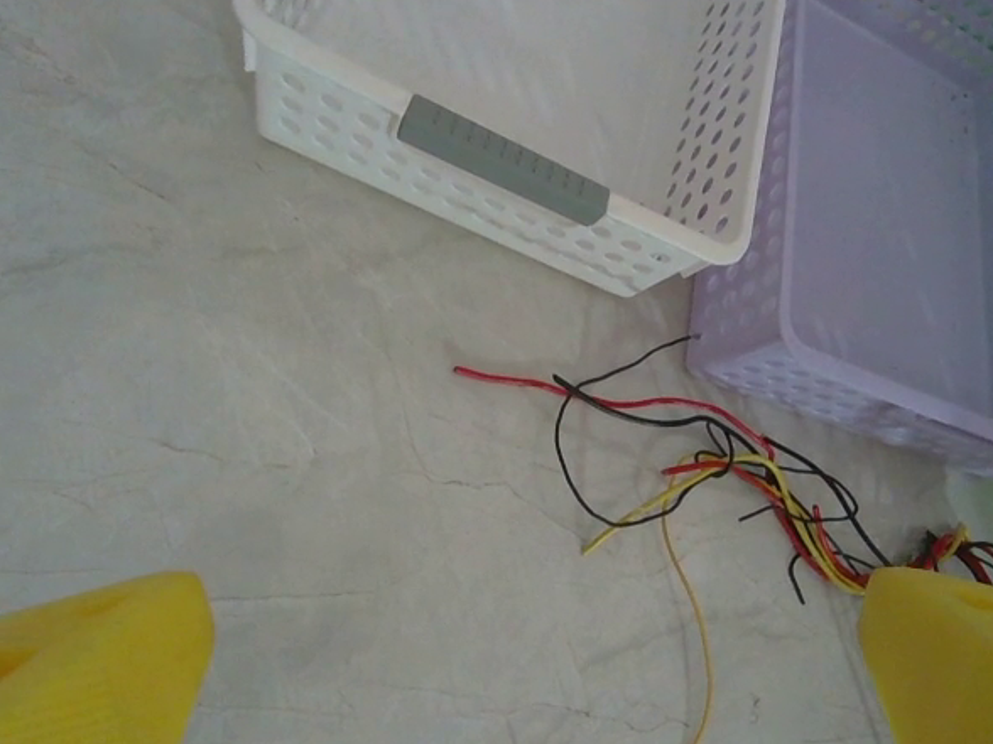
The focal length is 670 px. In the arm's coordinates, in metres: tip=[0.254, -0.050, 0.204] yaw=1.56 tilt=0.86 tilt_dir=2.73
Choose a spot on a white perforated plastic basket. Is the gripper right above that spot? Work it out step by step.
White perforated plastic basket: pixel (618, 64)
Spot straight below the gripper: (332, 585)
Offset right in the image ≈ 0.133 m
Offset up in the image ≈ 0.279 m
Image right, in the arm's axes = (cos(yaw), sin(yaw)) = (cos(1.56), sin(1.56)) = (0.011, 1.000)
Image up, in the arm's axes = (-sin(yaw), cos(yaw)) = (-1.000, 0.011)
Move = offset right × image right + offset up × image up = 0.133 × (0.011, 1.000) + 0.279 × (-1.000, 0.011) = (-0.278, 0.136) m
New position = tip + move = (0.254, -0.050) + (-0.278, 0.136) = (-0.024, 0.086) m
Length of the move = √((-0.278)² + 0.136²) = 0.309 m
Lined up (within 0.02 m)? 0.309 ≥ 0.02, so no
